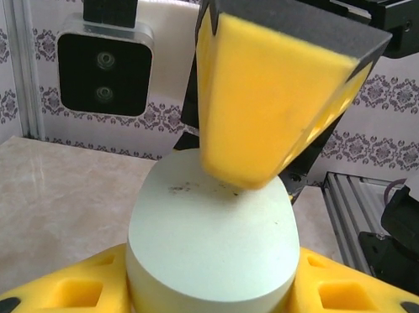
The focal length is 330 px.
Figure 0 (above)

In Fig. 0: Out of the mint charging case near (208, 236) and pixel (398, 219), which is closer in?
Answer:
the mint charging case near (208, 236)
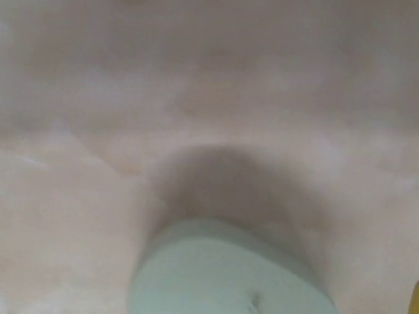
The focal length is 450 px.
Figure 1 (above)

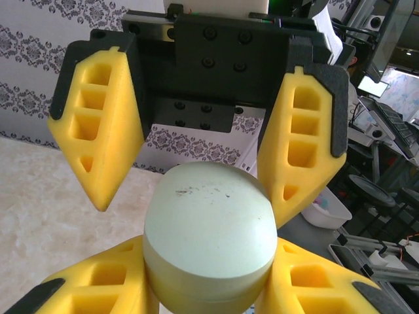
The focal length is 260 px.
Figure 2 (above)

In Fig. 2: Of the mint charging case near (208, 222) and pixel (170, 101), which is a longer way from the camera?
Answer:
pixel (170, 101)
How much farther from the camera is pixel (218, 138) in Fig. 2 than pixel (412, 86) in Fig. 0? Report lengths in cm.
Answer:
14.2 centimeters
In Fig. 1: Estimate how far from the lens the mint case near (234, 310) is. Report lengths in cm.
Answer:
approx. 11.4 centimeters
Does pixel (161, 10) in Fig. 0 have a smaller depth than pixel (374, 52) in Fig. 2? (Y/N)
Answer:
Y
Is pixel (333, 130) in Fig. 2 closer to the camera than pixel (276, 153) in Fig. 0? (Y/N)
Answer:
N
